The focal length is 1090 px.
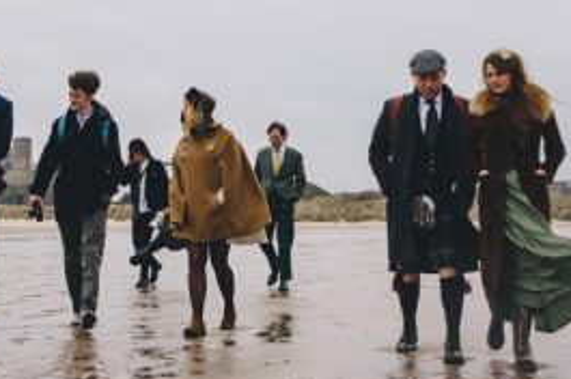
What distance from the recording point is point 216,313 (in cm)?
1059

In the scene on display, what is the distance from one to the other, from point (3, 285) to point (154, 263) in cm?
201

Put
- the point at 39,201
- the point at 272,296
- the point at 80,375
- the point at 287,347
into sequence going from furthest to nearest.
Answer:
1. the point at 272,296
2. the point at 39,201
3. the point at 287,347
4. the point at 80,375

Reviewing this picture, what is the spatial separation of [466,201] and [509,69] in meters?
0.91

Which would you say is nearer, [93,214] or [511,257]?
[511,257]

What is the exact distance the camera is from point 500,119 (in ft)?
23.6

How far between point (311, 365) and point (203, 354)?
876 mm

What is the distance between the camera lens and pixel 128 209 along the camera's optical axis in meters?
78.2

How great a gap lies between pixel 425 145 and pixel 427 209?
0.45m

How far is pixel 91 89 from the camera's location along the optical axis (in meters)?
9.37

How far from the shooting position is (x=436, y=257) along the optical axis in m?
7.29

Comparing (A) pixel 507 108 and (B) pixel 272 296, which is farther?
(B) pixel 272 296

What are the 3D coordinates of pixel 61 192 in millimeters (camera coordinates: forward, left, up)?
(9222, 1905, -31)

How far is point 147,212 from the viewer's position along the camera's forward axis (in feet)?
47.2

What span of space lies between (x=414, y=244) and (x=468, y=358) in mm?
825

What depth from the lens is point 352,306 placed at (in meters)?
11.2

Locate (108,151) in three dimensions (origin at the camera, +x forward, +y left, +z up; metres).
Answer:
(9.36, 1.52, 0.32)

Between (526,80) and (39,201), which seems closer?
(526,80)

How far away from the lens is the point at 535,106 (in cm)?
719

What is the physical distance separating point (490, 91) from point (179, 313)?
14.5 ft

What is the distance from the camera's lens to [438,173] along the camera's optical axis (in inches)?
290

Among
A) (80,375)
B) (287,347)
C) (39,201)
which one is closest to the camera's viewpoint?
(80,375)

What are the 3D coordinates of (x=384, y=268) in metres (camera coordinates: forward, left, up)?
(18.48, -1.63, -1.29)
